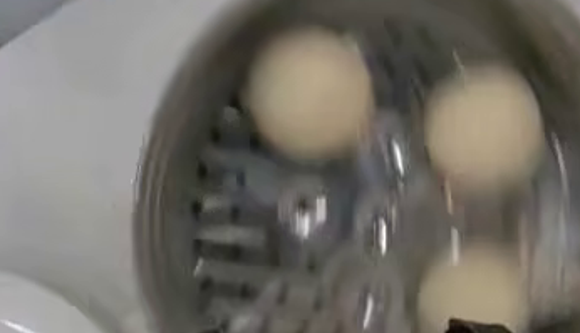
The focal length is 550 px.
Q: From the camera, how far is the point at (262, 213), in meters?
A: Close to 0.346 m.
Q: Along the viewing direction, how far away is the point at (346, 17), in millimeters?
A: Depth: 342 mm.
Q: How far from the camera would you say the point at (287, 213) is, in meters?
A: Estimated at 0.348 m.
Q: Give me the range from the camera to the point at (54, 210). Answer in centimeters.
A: 46.3 cm.
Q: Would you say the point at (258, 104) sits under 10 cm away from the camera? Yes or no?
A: No.
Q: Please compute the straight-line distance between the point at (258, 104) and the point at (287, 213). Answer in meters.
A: About 0.070 m.
